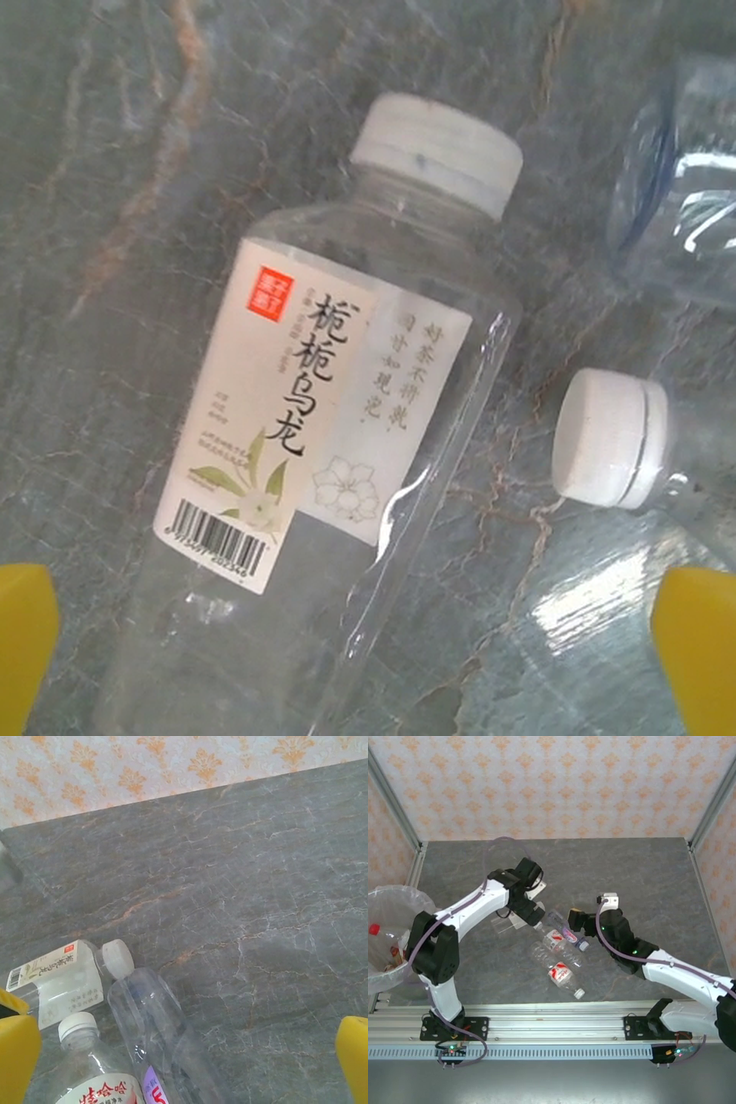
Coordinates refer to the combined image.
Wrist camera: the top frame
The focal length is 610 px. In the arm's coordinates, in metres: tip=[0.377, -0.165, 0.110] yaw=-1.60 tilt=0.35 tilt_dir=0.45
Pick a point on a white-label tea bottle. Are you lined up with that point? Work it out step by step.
White-label tea bottle: pixel (322, 460)
Where the gripper would land: (398, 461)
Gap right in the image ≈ -0.016 m
Gap up in the image ≈ 0.006 m
Image right, in the arm's axes = (cos(yaw), sin(yaw)) = (cos(-1.60), sin(-1.60)) = (-0.029, -1.000)
Image up, in the arm's axes = (-sin(yaw), cos(yaw)) = (1.000, -0.029)
Move = gap right × image right + gap up × image up = -0.016 × (-0.029, -1.000) + 0.006 × (1.000, -0.029) = (0.006, 0.016) m
Goal = tip + move = (0.377, -0.165) + (0.006, 0.016) = (0.383, -0.149) m
Distance to move = √(0.006² + 0.016²) = 0.017 m
Lined up (within 0.02 m)? 0.017 < 0.02, so yes
